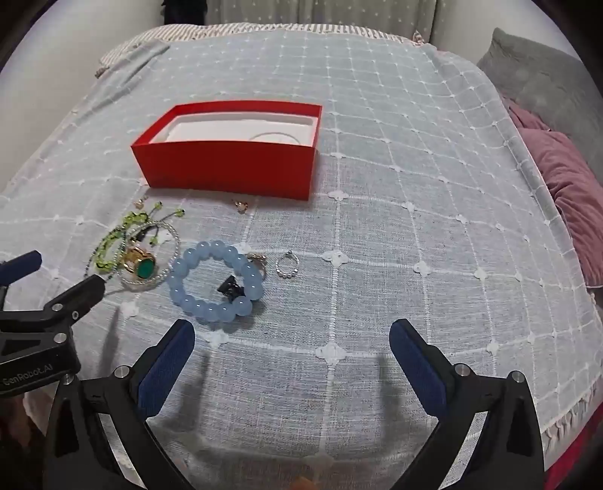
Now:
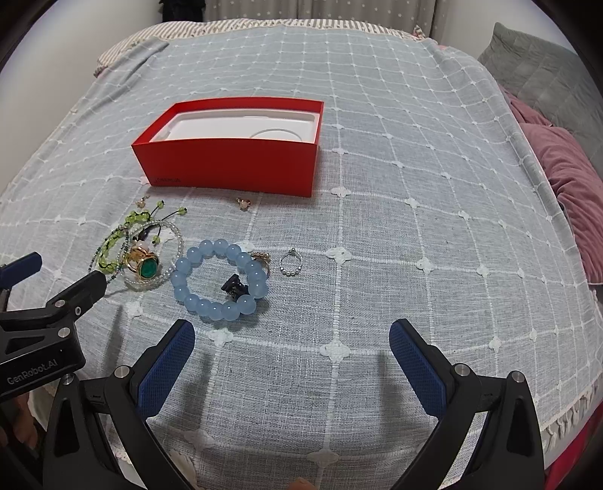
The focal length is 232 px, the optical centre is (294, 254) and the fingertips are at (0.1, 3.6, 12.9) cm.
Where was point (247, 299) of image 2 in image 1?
[243, 301]
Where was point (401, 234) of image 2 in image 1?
[398, 237]
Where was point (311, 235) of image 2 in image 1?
[308, 238]
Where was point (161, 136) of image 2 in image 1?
[160, 138]
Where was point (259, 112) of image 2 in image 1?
[257, 116]
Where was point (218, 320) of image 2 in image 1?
[214, 321]
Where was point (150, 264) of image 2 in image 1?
[147, 265]
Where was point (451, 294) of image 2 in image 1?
[448, 298]
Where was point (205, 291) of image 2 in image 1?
[201, 292]
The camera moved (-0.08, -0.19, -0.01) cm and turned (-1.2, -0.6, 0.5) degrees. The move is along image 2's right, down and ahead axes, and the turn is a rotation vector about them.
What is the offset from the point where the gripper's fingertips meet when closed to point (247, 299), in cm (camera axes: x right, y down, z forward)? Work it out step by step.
Match in image 1: (243, 301)
Lens distortion: small
Corrected for the turn = (243, 301) rotated by (1.2, 0.6, -0.5) degrees = (246, 296)
Parallax in y = 296 - 299 = -3 px, too small to triangulate
Depth by eye ≈ 14.0 cm
Right of the camera = (x - centre x) · depth / focal length = (247 - 294) · 14.0 / 232 = -2.8 cm
Down from the camera = (y - centre y) · depth / focal length = (299 - 254) · 14.0 / 232 = 2.7 cm
From the fingertips = (right, down, depth) - fingertips = (-2.8, 2.7, 14.0) - (0.1, 3.6, 12.9) = (-2.9, -0.9, 1.1) cm
Between the fingers? maybe
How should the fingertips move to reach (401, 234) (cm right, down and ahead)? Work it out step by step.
Match in image 1: (398, 237)
Lens distortion: small
Corrected for the turn = (398, 237) rotated by (1.2, 0.6, -0.5) degrees = (401, 231)
Parallax in y = 231 - 234 = -3 px, too small to triangulate
Depth by eye ≈ 18.8 cm
Right of the camera ≈ 9.4 cm
Down from the camera ≈ -1.8 cm
From the fingertips = (right, down, depth) - fingertips = (9.4, -1.8, 18.8) - (0.1, 3.6, 12.9) = (9.3, -5.4, 5.9) cm
Between the fingers? no
